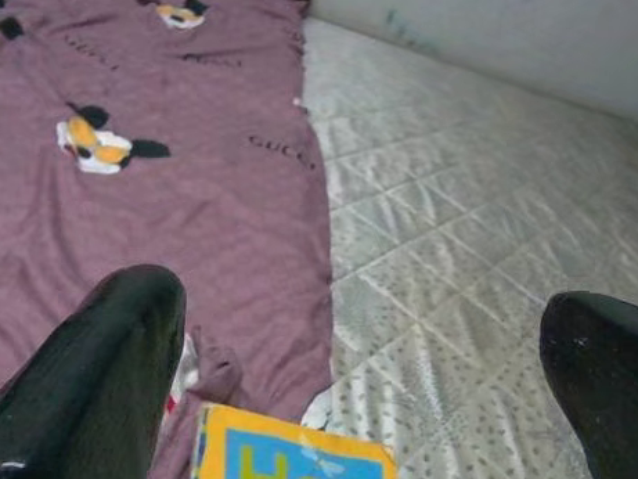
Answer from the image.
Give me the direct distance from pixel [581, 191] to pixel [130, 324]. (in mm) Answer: The distance is about 1194 millimetres.
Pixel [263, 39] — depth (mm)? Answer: Close to 1073 millimetres.
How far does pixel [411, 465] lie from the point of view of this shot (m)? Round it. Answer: 0.49 metres.
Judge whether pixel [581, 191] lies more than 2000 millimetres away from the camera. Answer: No
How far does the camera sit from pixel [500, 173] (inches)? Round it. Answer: 41 inches or so.
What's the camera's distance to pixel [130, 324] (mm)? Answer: Depth: 77 millimetres.
